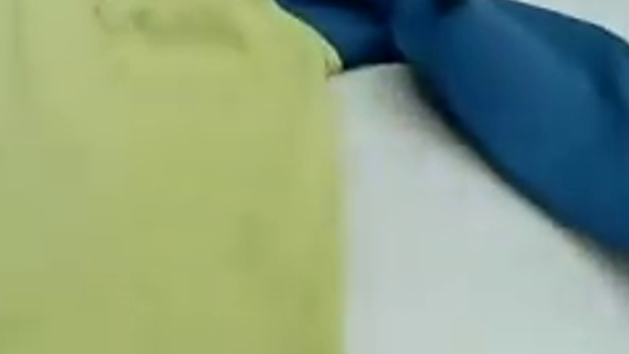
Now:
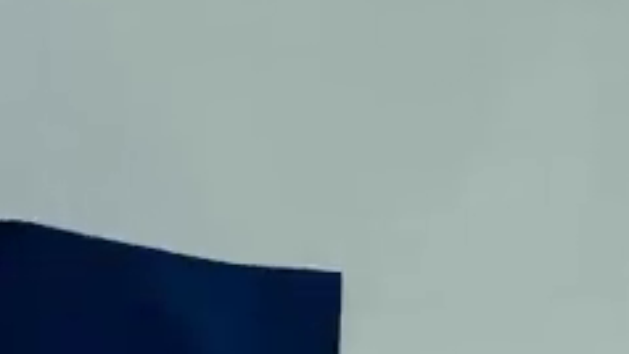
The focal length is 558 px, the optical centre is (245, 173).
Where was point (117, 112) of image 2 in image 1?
out of view
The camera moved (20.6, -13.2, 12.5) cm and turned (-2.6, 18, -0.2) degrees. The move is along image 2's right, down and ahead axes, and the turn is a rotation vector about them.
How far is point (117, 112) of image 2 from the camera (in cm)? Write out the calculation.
Match in image 1: out of view, so can't triangulate
Depth by eye ~ 21.4 cm
